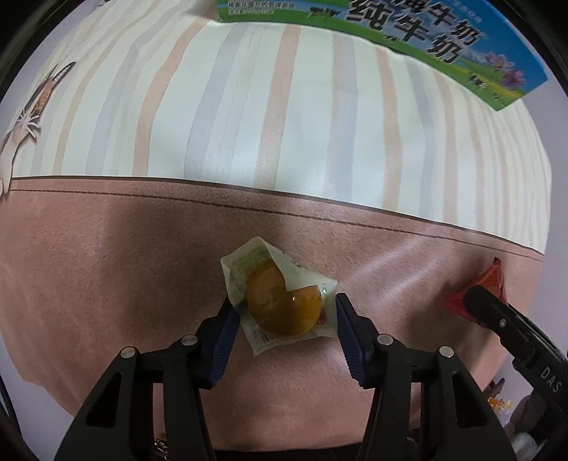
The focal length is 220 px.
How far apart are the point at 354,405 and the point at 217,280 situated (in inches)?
5.66

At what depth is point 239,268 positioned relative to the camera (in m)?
0.099

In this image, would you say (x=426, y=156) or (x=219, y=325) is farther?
(x=426, y=156)

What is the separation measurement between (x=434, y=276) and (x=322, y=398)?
122 mm

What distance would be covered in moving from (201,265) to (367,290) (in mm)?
101

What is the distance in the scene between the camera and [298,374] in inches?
4.98

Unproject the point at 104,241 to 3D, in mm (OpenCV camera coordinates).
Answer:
(-122, 1, 109)

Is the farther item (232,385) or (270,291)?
(232,385)

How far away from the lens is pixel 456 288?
0.441 ft

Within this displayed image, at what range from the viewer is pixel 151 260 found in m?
0.114

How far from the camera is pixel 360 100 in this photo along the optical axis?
11.6 cm

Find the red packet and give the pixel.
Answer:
[492,280]

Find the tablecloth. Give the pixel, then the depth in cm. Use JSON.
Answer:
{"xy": [107, 266], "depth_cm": 10.9}

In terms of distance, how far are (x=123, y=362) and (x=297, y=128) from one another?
0.143 m

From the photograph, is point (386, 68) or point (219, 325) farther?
point (386, 68)

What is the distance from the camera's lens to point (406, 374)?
0.174ft

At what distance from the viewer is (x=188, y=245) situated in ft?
0.383

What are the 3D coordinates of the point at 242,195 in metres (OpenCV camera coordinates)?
(-0.023, -0.024, 0.117)

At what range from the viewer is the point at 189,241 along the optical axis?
0.383 feet
